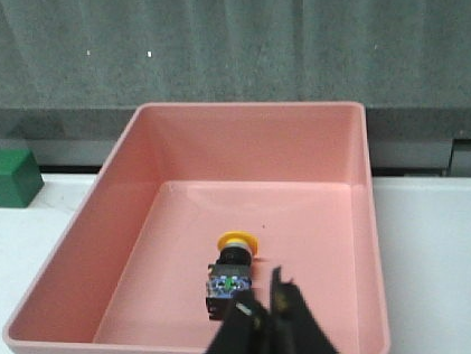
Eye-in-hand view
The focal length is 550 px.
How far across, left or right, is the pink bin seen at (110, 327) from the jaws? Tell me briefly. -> Roughly 12.9 cm left.
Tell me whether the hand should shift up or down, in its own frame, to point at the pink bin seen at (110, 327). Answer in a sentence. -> Go down.
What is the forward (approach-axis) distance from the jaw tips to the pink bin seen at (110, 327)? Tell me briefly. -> Approximately 29.4 cm.
